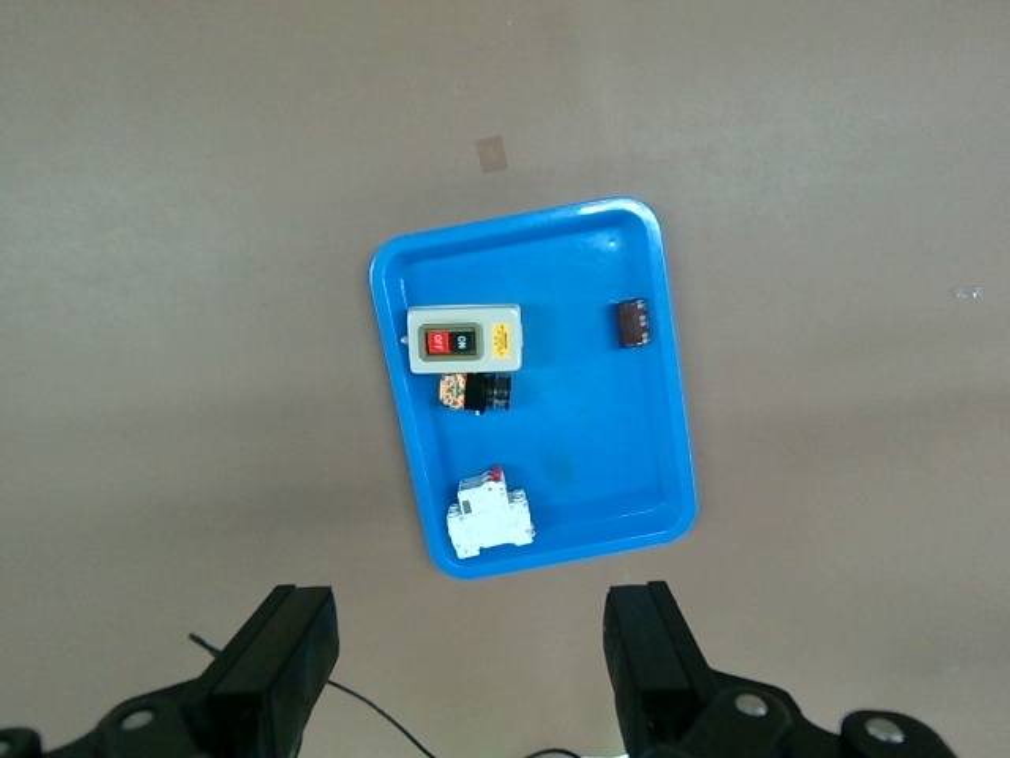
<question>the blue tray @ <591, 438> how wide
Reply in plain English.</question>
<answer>About 26 centimeters, judging by the image.</answer>
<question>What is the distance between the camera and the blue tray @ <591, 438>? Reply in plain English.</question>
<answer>Its depth is about 60 centimeters.</answer>
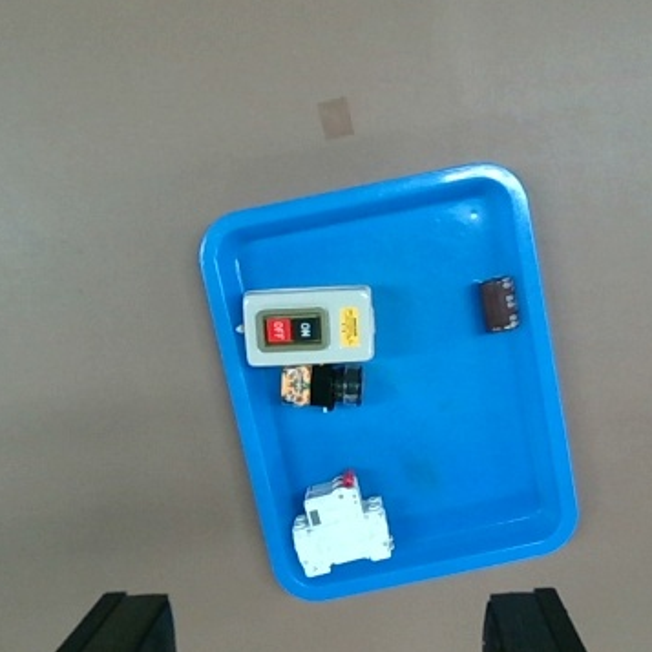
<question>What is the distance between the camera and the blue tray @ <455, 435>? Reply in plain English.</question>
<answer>Its depth is about 61 centimeters.</answer>
